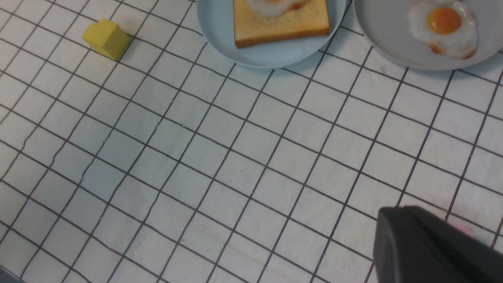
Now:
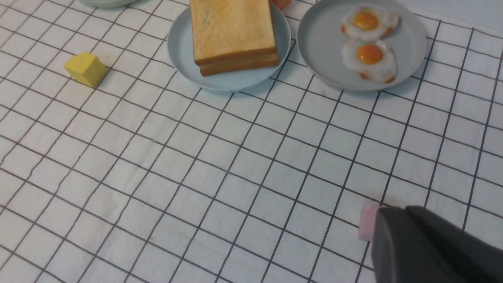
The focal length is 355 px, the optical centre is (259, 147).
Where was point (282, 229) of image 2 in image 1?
[328, 238]
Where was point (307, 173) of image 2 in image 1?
[359, 171]
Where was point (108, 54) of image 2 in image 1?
[131, 20]
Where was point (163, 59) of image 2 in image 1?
[192, 26]
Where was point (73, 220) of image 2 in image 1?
[99, 215]
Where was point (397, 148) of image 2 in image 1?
[472, 145]
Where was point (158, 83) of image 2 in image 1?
[188, 56]
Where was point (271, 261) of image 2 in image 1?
[315, 274]
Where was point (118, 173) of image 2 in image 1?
[146, 163]
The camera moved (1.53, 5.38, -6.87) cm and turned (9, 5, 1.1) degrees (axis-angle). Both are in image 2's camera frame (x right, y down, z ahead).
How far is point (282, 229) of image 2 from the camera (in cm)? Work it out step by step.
Same point in image 1: (328, 238)
Lens distortion: small
Corrected for the turn = (328, 238) rotated by (-9, -5, -1.1) degrees = (301, 298)
Disparity in y = 298 - 229 = 69 px
Pixels from centre = 298 - 147 = 151 px
Depth = (focal length * move down - pixels from centre * move ahead) / disparity = (355 * 5.38 - 151 * (-6.87)) / 69 = (1909.9 - (-1037.37)) / 69 = 2947.27 / 69 = 42.7 cm
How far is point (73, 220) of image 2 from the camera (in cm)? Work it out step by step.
Same point in image 1: (99, 215)
Lens distortion: small
Corrected for the turn = (99, 215) rotated by (-9, -5, -1.1) degrees = (54, 284)
Disparity in y = 284 - 220 = 64 px
Pixels from centre = 284 - 147 = 137 px
Depth = (focal length * move down - pixels from centre * move ahead) / disparity = (355 * 5.38 - 137 * (-6.87)) / 64 = (1909.9 - (-941.19)) / 64 = 2851.09 / 64 = 44.5 cm
